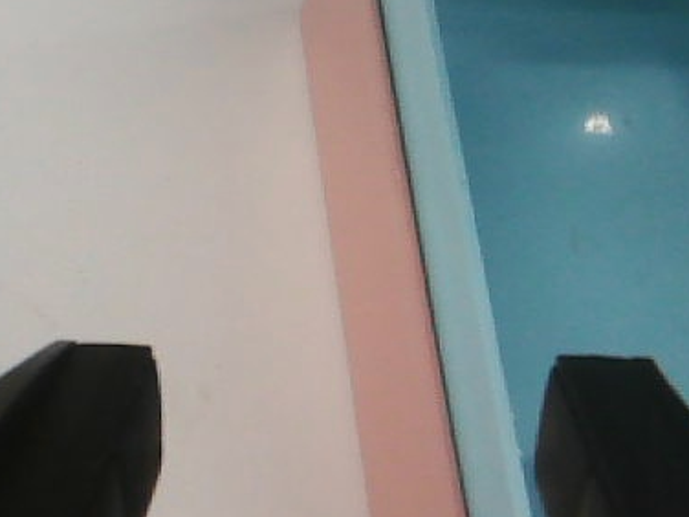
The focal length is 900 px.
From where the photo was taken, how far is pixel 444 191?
0.230 m

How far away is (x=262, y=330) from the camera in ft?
1.076

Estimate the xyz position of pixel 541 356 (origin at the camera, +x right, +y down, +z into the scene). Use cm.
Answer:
(7.2, 3.6, 33.6)

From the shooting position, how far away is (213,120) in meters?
0.349

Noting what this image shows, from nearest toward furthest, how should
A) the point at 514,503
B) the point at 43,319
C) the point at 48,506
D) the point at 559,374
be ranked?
1. the point at 48,506
2. the point at 559,374
3. the point at 514,503
4. the point at 43,319

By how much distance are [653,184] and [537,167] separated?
51 mm

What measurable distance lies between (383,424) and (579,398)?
0.190m

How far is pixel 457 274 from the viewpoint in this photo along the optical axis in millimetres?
224

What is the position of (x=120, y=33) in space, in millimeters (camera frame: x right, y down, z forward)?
(-87, -87, 349)

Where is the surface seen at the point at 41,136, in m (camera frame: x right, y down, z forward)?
(-0.110, -0.044, 0.327)

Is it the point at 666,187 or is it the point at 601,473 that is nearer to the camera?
the point at 601,473

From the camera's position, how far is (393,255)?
0.267 m

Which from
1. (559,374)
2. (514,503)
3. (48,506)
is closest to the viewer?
(48,506)

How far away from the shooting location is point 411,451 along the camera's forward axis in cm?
26.2

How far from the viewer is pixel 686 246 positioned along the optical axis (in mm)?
365

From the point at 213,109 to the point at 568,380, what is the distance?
0.871 feet

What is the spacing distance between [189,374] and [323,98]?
0.114m

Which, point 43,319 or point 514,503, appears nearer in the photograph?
point 514,503

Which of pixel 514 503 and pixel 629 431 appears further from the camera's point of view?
pixel 514 503

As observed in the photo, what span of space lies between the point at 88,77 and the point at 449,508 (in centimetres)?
20.9

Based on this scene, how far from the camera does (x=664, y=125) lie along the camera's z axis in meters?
0.381

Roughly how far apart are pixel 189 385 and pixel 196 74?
0.123m

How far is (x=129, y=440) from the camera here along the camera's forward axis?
0.101 meters
